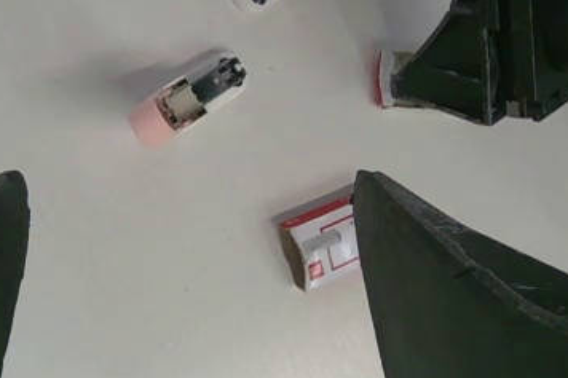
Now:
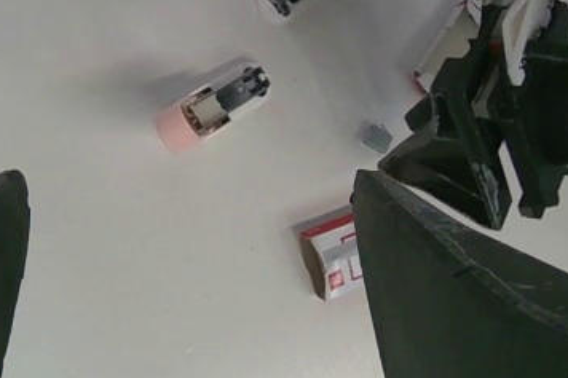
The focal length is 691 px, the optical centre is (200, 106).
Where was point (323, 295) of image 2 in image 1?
[303, 286]
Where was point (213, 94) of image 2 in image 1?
[188, 87]
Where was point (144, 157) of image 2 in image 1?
[120, 152]
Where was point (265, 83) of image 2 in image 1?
[241, 74]
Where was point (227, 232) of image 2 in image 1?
[205, 225]
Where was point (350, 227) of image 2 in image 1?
[331, 218]
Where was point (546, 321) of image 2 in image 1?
on the gripper
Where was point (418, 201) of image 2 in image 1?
on the gripper
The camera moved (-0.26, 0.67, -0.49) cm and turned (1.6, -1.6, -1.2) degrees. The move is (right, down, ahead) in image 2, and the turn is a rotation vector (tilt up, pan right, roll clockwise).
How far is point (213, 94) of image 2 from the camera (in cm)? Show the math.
Same point in image 1: (188, 87)
Lens distortion: small
Without the rotation = (188, 87) rotated by (-1.6, 1.6, 1.2) degrees = (207, 106)
Disparity in y = 106 - 94 = 12 px
Pixels from centre = 106 - 106 = 0 px
Depth = (focal length × move down - pixels from centre × move ahead) / disparity = (691 × 0.67 - 0 × (-0.49)) / 12 = (462.97 - 0) / 12 = 462.97 / 12 = 38.6 cm
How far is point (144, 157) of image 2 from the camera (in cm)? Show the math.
Same point in image 1: (120, 152)
Lens distortion: small
Without the rotation = (120, 152) rotated by (-1.6, 1.6, 1.2) degrees = (138, 170)
Disparity in y = 170 - 157 = 13 px
Pixels from centre = 170 - 106 = 64 px
Depth = (focal length × move down - pixels from centre × move ahead) / disparity = (691 × 0.67 - 64 × (-0.49)) / 13 = (462.97 - (-31.36)) / 13 = 494.33 / 13 = 38.0 cm
